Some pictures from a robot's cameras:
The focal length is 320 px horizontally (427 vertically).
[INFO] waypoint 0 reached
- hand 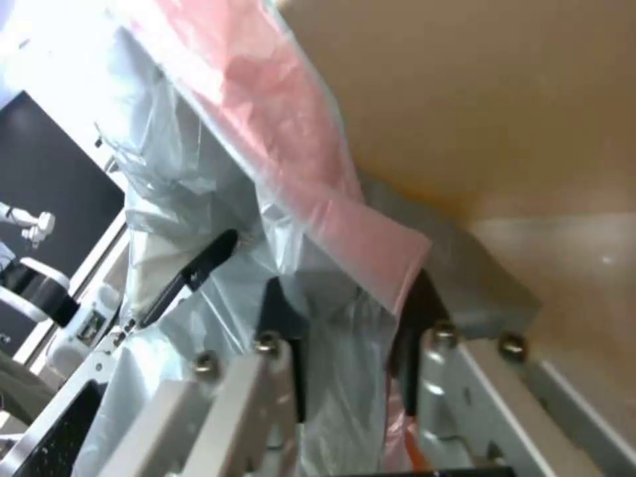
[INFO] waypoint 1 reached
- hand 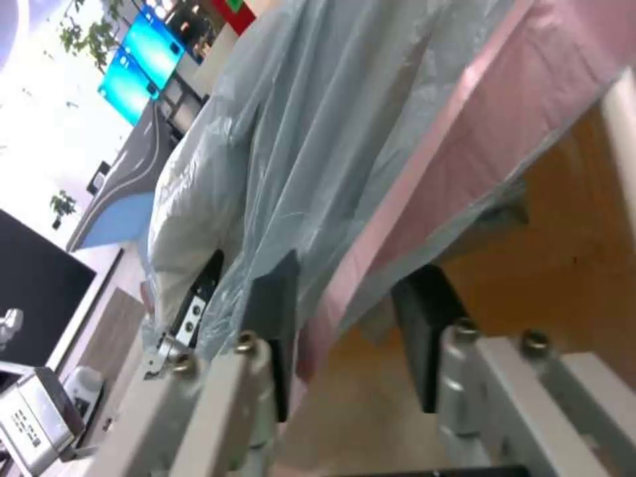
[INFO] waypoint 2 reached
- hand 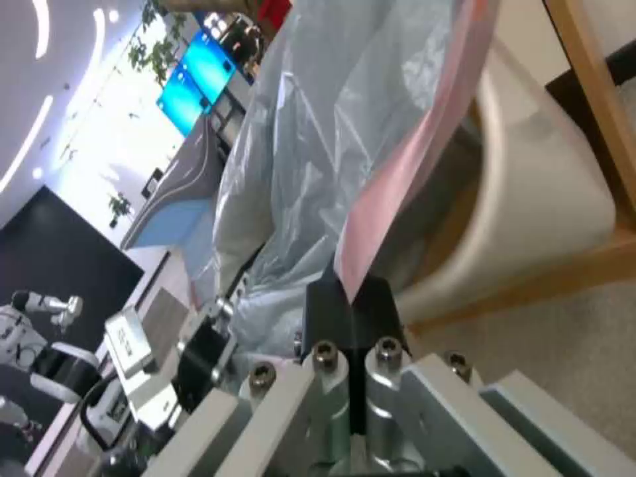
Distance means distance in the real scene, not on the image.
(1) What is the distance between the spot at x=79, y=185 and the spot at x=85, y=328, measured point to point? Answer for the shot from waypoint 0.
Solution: 2.86 m
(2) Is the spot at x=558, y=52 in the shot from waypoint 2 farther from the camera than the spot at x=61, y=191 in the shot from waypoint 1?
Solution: no
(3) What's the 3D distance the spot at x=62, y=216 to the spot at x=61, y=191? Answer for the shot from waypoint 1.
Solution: 0.23 m
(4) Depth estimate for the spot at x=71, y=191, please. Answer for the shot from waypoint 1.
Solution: 3.96 m
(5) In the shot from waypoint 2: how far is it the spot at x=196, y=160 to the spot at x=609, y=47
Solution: 4.37 m
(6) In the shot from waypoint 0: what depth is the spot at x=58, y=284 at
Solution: 1.87 m
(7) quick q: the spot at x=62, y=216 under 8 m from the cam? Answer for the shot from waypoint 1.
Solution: yes
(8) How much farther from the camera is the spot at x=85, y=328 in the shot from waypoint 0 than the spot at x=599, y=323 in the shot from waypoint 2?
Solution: 1.42 m
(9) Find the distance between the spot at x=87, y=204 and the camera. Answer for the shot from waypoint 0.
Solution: 4.06 m
